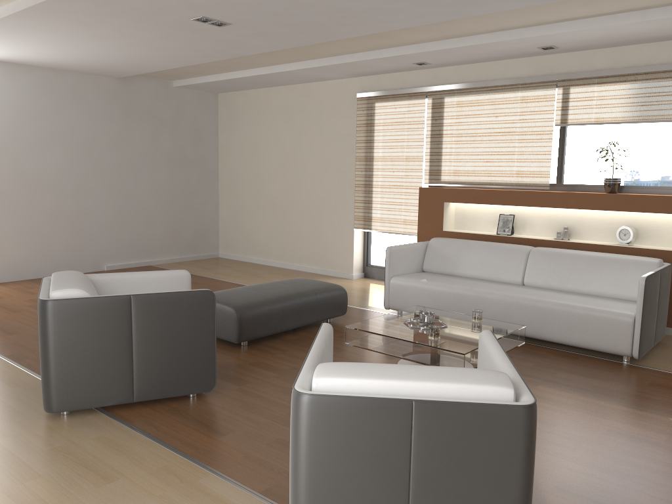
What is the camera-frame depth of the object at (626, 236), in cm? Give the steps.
Opposite edges: (624, 225), (624, 244)
Physical size parallel to the image plane ~ 17.2 cm
Size in pixels = 244 - 225 = 19 px
Focal length ~ 580 px
Distance from the camera = focal length * physical size / size in pixels = 580 * 17.2 / 19 = 525.1 cm
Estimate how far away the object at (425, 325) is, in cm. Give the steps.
Opposite edges: (403, 323), (447, 326)
Physical size parallel to the image plane ~ 30.6 cm
Size in pixels = sqrt((447 - 403)**2 + (326 - 323)**2) = 44 px
Distance from the camera = focal length * physical size / size in pixels = 580 * 30.6 / 44 = 403.4 cm
